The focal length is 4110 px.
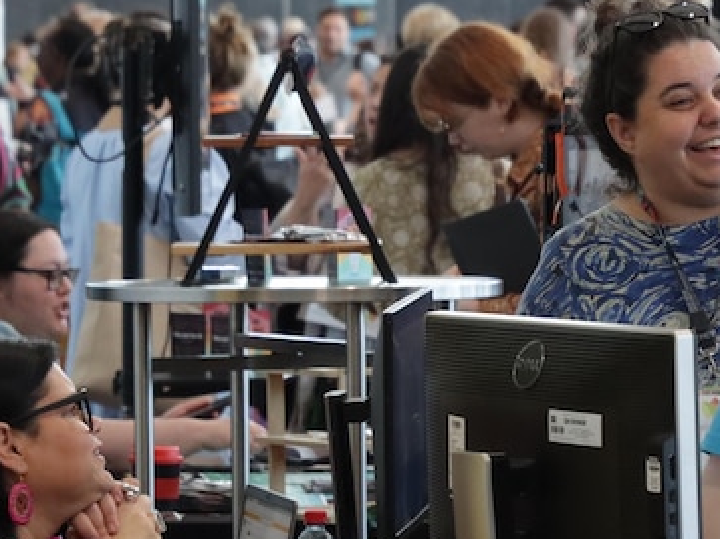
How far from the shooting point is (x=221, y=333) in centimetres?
1112

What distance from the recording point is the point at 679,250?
5.48m

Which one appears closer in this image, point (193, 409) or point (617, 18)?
point (617, 18)

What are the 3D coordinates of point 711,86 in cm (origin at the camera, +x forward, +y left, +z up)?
(545, -47, 24)

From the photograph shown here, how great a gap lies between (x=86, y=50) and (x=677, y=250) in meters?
8.63

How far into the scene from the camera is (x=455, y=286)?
694 cm

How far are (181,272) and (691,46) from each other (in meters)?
4.70

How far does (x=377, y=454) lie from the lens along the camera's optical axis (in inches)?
207

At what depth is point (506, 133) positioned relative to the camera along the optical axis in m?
9.54

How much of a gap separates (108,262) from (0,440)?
611cm

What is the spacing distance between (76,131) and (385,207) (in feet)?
11.4

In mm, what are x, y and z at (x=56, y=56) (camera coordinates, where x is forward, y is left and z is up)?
(17077, 1254, 881)

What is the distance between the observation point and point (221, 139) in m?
7.82

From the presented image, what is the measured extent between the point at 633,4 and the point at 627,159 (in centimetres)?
35

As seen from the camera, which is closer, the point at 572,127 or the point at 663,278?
the point at 663,278

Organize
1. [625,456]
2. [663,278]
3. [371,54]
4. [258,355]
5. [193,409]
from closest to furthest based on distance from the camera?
[625,456] < [663,278] < [258,355] < [193,409] < [371,54]

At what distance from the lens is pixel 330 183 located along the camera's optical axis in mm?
11553

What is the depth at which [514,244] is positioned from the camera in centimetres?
791

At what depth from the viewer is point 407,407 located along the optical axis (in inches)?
213

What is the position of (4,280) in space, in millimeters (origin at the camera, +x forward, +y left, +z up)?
(8907, 767, -24)

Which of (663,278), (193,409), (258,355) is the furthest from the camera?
(193,409)

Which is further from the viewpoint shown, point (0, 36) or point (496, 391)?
point (0, 36)

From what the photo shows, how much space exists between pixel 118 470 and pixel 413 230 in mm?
1924
